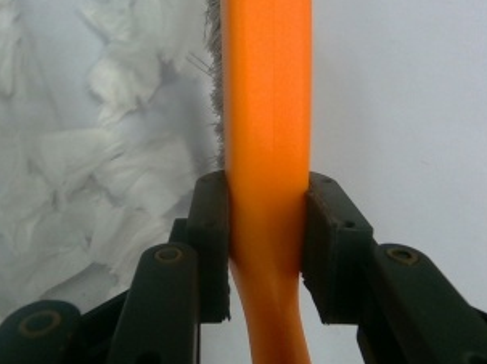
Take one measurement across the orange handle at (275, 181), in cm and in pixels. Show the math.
Real span ≈ 2.1 cm
Opposite edges: (229, 181), (307, 181)
Span in the image = 307 - 229 = 78 px
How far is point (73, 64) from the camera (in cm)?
18.9
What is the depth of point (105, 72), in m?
0.191
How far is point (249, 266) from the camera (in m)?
0.095
